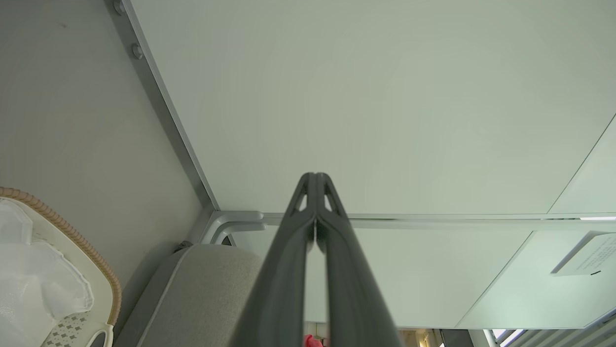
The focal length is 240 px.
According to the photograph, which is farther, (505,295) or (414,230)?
(505,295)

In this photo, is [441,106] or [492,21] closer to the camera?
[492,21]

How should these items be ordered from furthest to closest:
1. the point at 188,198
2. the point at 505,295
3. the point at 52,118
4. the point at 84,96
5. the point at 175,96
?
the point at 505,295 > the point at 188,198 > the point at 175,96 > the point at 84,96 > the point at 52,118

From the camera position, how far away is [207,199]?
958 millimetres

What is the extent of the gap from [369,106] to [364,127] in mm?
58

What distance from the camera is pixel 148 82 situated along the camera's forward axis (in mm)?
638

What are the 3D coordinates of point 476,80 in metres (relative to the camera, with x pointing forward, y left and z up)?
(0.512, -0.370, 0.204)

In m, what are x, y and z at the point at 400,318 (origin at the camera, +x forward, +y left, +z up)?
(1.320, -0.511, -0.794)

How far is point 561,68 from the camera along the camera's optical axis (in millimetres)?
473

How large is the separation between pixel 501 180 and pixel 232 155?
792 millimetres

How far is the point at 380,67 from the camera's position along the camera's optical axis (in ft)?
1.699

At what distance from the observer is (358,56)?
508mm

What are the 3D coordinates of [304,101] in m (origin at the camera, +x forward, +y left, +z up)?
(0.590, 0.007, 0.178)

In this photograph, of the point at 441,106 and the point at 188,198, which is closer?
the point at 441,106

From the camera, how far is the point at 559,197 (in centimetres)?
70.4

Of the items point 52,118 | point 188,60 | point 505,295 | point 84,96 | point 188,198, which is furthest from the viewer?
point 505,295

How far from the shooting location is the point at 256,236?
0.982 meters

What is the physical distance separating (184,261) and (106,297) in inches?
9.02

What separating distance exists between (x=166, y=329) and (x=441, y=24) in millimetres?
824

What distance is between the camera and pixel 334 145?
2.185 feet

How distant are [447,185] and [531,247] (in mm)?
491

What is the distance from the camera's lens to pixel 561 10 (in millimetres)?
408

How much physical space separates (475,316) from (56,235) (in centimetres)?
169.1
